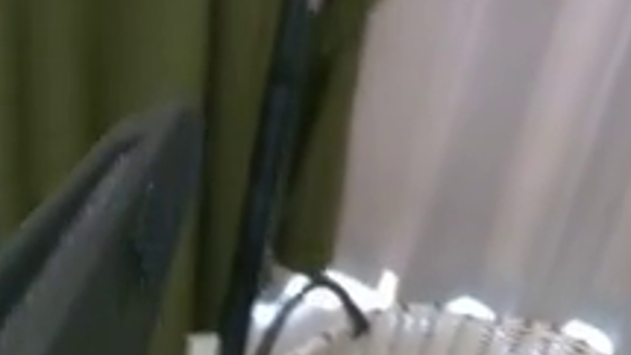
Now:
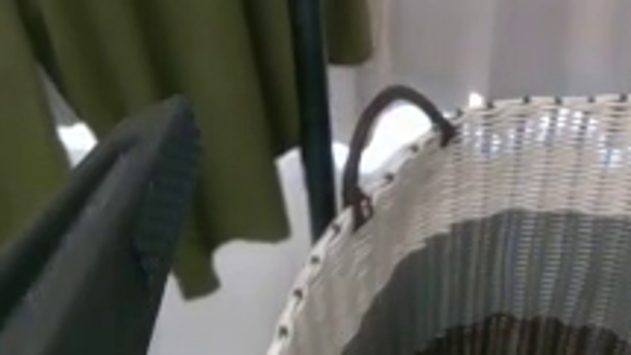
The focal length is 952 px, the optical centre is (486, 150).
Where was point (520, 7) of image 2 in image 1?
[452, 204]
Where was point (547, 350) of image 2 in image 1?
out of view
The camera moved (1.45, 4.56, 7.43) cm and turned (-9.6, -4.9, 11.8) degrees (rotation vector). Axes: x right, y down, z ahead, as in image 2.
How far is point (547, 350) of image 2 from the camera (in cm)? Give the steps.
In image 1: out of view, so can't triangulate
Estimated depth ~ 110.9 cm
